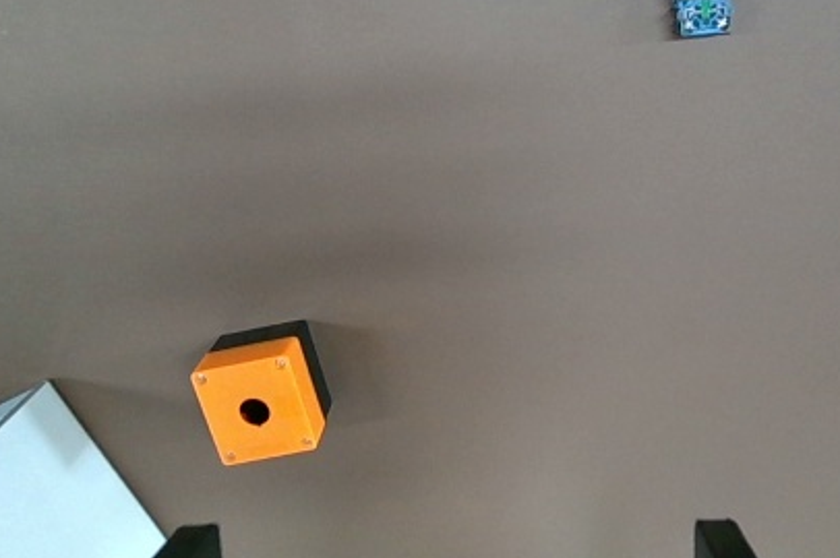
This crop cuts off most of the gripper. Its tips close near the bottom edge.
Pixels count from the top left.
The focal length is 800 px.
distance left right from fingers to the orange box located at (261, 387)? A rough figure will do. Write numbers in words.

Sixteen centimetres left

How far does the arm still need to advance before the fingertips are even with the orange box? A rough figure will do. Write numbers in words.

Thirty-nine centimetres

